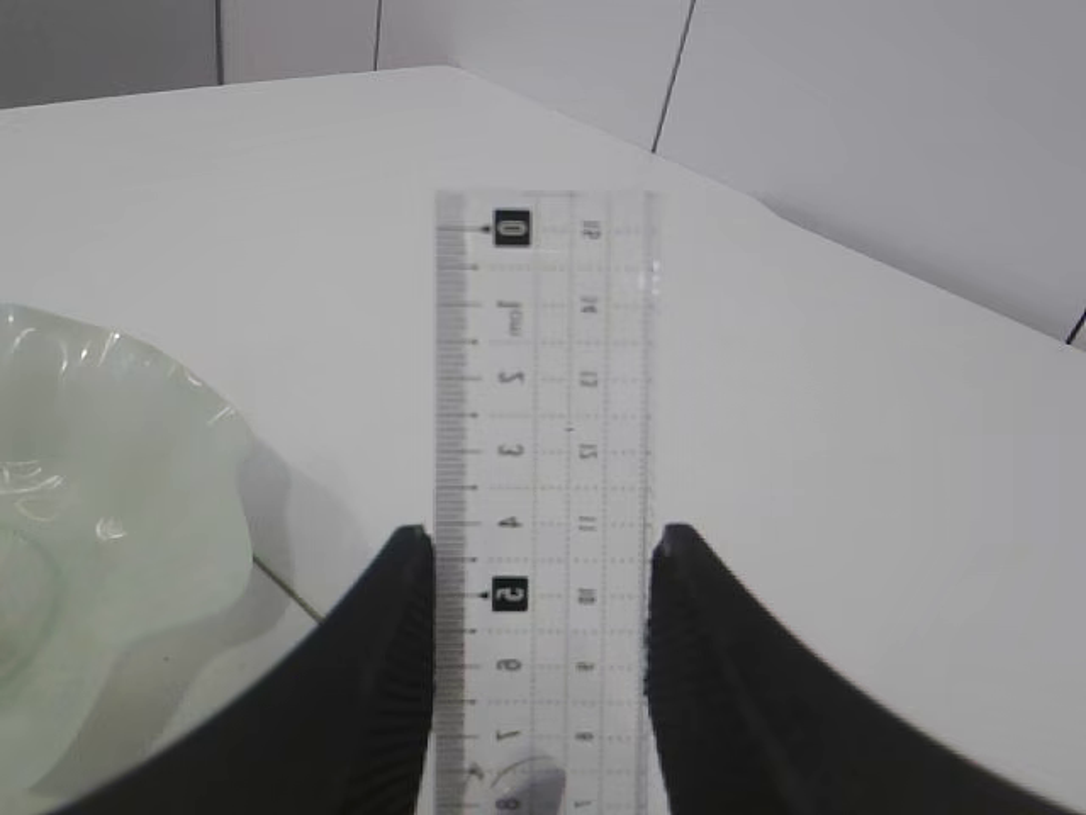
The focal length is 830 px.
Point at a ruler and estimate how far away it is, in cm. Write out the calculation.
Position in the image: (548, 275)
Edges: (436, 503), (650, 504)
Size in pixels = sqrt((650 - 436)^2 + (504 - 503)^2) = 214 px
Real size: about 3.2 cm
Depth = focal length * real size / size in pixels = 830 * 3.2 / 214 = 12.4 cm
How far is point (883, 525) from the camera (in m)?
0.413
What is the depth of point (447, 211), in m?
0.121
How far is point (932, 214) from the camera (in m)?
0.687
